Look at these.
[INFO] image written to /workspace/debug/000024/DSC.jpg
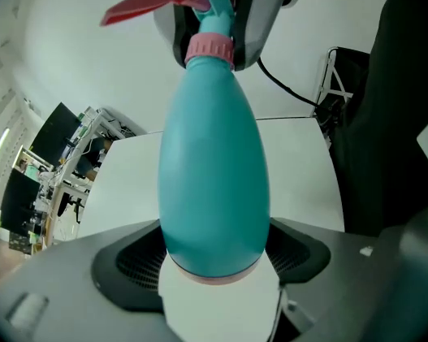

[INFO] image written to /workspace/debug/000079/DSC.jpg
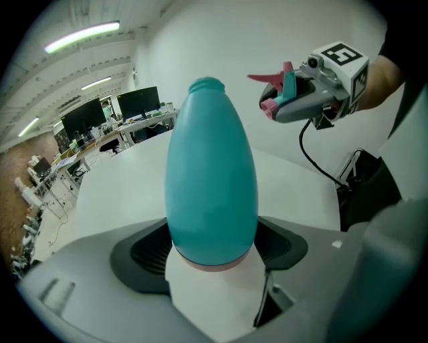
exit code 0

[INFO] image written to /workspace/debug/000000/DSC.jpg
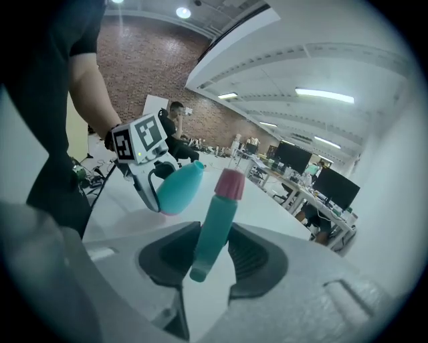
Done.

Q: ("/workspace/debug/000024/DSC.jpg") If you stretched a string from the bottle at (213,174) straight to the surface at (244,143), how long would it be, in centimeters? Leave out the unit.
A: 2.0
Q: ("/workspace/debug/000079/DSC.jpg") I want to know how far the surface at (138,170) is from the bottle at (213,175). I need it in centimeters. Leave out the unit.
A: 33.5
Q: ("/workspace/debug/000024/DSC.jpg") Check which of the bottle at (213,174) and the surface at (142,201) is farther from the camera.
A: surface at (142,201)
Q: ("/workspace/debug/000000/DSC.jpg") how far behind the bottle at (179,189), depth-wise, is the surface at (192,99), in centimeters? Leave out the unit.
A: 360.8
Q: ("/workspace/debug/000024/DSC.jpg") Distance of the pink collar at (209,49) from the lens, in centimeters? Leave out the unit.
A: 4.7
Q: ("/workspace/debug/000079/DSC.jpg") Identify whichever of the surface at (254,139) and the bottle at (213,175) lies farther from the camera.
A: surface at (254,139)
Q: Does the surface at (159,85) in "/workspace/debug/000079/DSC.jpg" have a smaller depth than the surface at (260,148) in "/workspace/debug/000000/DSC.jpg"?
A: Yes
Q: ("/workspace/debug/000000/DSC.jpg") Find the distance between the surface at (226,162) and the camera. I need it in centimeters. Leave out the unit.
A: 392.2
